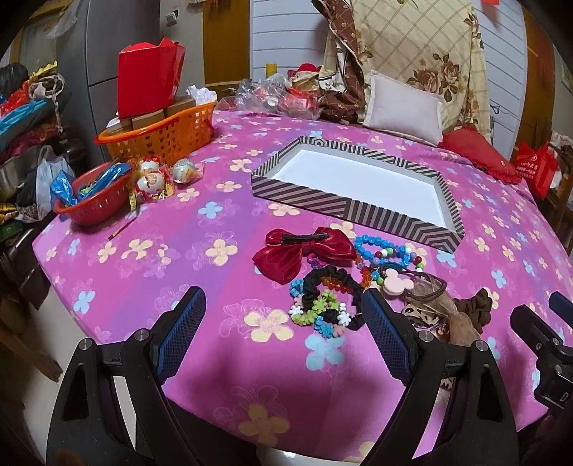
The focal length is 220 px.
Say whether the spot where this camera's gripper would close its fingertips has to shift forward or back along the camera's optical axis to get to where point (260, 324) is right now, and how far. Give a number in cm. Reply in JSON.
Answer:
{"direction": "forward", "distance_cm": 5.9}

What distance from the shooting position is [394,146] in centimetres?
56.7

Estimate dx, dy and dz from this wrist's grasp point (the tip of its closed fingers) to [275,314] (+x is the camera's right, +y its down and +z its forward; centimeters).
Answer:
(-0.7, 4.0, 6.7)

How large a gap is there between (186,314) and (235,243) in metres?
0.180

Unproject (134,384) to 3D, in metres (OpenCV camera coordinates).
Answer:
(-0.046, 0.046, 0.045)

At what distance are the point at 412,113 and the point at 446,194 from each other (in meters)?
0.745

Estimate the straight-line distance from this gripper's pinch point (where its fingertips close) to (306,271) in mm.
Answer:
109

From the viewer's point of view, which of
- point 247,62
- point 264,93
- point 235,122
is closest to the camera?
point 235,122

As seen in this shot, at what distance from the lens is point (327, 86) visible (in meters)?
0.866

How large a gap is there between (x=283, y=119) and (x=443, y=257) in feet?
2.369

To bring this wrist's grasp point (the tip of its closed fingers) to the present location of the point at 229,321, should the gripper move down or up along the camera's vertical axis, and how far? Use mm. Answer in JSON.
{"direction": "down", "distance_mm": 46}

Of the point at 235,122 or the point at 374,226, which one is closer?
the point at 374,226

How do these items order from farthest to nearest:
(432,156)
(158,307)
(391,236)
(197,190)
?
(432,156)
(197,190)
(391,236)
(158,307)

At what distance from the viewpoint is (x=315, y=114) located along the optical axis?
86.7 centimetres

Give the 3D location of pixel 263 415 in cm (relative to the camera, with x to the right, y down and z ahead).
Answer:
(-1.6, 13.8, 12.7)

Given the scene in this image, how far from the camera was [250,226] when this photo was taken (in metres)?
0.292

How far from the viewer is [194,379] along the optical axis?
144mm

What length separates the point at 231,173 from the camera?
1.326ft

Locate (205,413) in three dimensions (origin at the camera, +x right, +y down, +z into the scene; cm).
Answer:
(-6.1, 14.0, 12.3)

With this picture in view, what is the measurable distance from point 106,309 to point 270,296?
0.193 metres

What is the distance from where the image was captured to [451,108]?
0.769 metres

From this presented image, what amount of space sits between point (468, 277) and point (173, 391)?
364mm

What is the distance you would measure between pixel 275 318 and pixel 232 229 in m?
0.139

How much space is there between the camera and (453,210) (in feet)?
0.931

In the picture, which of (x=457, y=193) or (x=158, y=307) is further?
(x=457, y=193)

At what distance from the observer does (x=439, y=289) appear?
0.176 meters

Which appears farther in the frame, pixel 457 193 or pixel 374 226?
pixel 457 193
